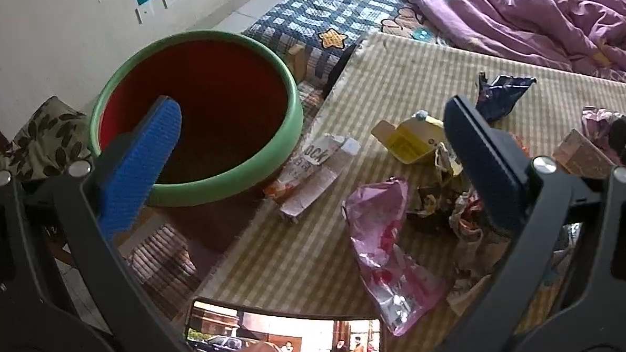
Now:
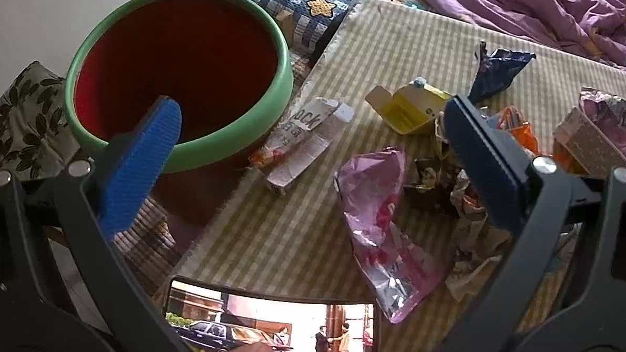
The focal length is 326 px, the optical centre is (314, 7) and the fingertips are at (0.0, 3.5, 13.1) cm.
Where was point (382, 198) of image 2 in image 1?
[386, 223]
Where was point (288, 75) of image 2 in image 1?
[298, 112]
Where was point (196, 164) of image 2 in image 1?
[215, 197]
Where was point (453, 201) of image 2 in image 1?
[451, 224]
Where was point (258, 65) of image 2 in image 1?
[271, 103]
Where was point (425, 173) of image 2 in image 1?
[426, 199]
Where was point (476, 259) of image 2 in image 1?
[475, 276]
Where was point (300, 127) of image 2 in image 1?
[310, 161]
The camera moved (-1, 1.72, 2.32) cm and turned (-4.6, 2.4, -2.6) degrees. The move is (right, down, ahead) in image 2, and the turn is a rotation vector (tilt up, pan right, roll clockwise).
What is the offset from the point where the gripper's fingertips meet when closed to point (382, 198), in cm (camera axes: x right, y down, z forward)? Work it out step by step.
In image 1: (386, 223)
Lens distortion: too large to triangulate
Depth by eye ≈ 21.5 cm
Right of the camera ≈ 5.2 cm
Down from the camera ≈ 14.7 cm
Offset = (right, down, depth) - fingertips = (5.2, 14.7, 21.5) - (0.0, 3.5, 13.1) = (5.2, 11.2, 8.4) cm
If I closed now, would that point be between the fingertips? no
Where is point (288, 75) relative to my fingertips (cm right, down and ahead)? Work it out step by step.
In image 1: (298, 112)
Lens distortion: too large to triangulate
Depth by eye ≈ 28.7 cm
Right of the camera = (x - centre x) * depth / focal length = (288 - 314) * 28.7 / 326 = -2.3 cm
Down from the camera = (y - centre y) * depth / focal length = (75 - 7) * 28.7 / 326 = 6.0 cm
Offset = (right, down, depth) - fingertips = (-2.3, 6.0, 28.7) - (0.0, 3.5, 13.1) = (-2.3, 2.5, 15.6) cm
If I closed now, would that point be between the fingertips? no
